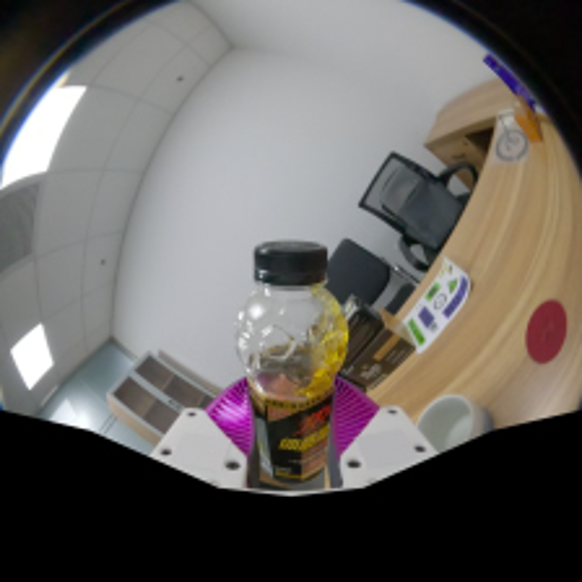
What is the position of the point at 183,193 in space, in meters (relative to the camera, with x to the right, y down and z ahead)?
(-0.895, -0.788, 1.584)

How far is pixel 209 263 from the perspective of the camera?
174.9 centimetres

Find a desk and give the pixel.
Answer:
[494,157]

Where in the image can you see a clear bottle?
(289, 365)

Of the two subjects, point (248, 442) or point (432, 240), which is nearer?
point (248, 442)

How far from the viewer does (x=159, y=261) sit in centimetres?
181.6

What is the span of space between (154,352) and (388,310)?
8.035ft

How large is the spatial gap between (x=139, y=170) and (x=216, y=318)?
5.153 ft

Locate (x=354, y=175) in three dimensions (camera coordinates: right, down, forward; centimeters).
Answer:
(42.8, -78.6, 138.0)

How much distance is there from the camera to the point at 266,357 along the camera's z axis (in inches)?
3.79

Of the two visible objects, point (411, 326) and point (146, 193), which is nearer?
point (411, 326)

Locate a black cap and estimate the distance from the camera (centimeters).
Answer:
(289, 261), 9.4 centimeters

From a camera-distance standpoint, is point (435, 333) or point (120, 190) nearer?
point (435, 333)

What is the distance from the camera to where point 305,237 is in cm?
158.1

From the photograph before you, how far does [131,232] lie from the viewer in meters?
1.772

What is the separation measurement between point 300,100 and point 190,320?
209.9 cm

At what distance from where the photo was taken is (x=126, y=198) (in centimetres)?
152.9

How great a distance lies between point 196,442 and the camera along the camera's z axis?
0.068 m

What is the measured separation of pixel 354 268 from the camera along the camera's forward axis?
4.414 feet

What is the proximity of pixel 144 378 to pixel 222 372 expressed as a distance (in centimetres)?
84.8
